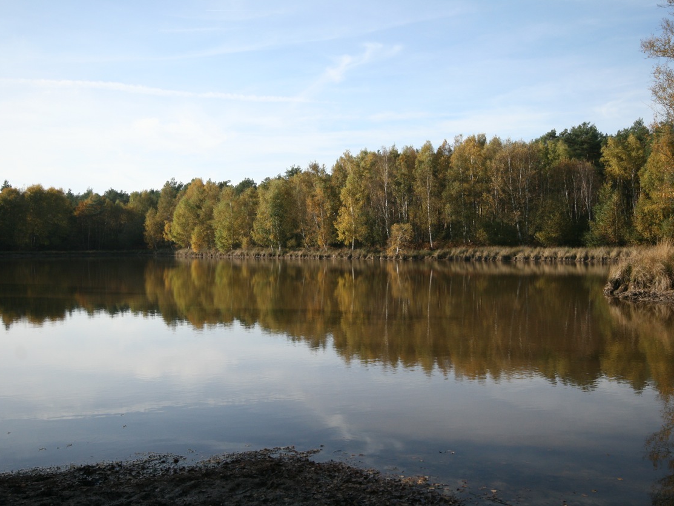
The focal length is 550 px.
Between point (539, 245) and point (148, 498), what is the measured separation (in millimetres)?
50897

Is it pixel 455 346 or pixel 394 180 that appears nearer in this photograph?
pixel 455 346

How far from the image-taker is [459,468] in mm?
5823

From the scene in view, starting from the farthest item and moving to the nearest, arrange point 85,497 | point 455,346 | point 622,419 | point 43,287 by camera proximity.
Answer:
1. point 43,287
2. point 455,346
3. point 622,419
4. point 85,497

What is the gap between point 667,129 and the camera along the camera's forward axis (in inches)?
1380

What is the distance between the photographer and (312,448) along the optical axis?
21.4 feet

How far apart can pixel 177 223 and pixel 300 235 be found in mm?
21449

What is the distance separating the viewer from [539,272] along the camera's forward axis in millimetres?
34129

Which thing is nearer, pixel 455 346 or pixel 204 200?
pixel 455 346

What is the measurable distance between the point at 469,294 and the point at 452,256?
28.4 m

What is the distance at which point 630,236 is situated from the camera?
45.9 meters

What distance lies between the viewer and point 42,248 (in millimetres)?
80772

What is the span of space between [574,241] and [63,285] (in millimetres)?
42841

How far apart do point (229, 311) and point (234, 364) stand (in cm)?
825

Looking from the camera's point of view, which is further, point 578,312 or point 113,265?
point 113,265

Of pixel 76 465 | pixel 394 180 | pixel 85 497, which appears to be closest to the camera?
pixel 85 497

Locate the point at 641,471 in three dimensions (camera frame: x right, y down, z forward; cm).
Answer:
(325, 233, 573)

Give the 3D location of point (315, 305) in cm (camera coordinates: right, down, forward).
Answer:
(-80, 195, 2020)

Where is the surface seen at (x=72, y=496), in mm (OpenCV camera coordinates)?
(-2371, 2178, 4959)

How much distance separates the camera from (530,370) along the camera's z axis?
1021cm

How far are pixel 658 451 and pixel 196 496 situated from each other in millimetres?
5216

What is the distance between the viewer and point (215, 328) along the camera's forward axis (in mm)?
15637

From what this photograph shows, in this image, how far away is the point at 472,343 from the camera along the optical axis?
12627 mm
